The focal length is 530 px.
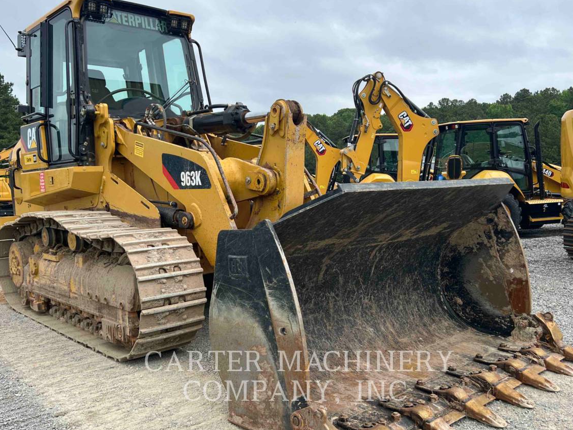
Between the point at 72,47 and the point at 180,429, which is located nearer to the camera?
the point at 180,429

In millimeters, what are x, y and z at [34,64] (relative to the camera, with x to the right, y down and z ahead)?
(-2666, -1583, 5664)

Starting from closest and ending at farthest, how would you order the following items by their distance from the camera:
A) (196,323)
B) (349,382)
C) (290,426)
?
1. (290,426)
2. (349,382)
3. (196,323)

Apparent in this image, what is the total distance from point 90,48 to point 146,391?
324 centimetres

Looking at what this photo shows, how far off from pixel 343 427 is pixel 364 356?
85 centimetres

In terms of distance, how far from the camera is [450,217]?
3819 mm

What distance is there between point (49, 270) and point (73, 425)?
91.3 inches

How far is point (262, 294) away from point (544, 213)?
9.99 meters

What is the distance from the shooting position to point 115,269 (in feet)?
13.0

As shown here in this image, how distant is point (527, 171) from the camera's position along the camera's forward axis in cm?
1095

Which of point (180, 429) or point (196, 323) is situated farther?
point (196, 323)

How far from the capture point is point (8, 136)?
140 ft

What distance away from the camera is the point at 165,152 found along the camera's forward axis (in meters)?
4.24

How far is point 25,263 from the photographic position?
5443mm

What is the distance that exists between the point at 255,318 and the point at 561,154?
644 centimetres

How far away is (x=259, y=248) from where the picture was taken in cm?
264

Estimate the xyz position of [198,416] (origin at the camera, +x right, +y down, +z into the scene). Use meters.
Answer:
(-0.49, 1.12, 2.93)

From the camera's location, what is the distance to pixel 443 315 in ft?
13.3

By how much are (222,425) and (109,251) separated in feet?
5.87

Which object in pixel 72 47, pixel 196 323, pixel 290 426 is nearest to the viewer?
pixel 290 426

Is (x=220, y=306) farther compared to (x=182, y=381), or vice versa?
(x=182, y=381)

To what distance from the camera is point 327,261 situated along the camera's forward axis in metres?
3.50

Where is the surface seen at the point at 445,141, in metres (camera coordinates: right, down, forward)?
(3.38, -1.56, 11.38)
